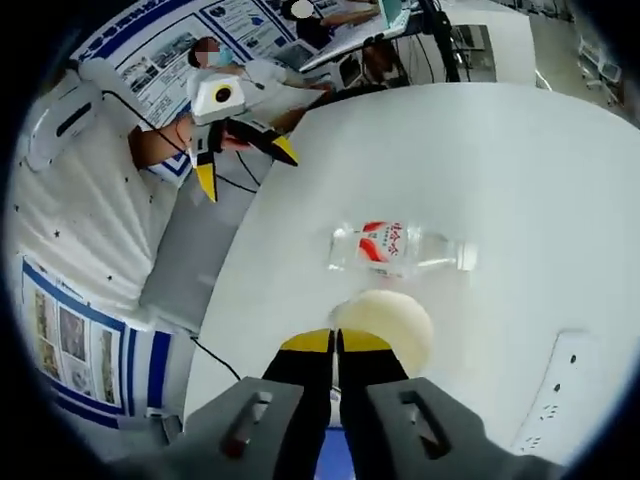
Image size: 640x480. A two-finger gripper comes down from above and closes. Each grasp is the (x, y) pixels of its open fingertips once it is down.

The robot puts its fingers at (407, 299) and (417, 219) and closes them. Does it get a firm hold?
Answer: Yes

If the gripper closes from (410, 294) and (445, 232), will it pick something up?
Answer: Yes

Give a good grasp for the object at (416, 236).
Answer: [[382, 292], [404, 219]]

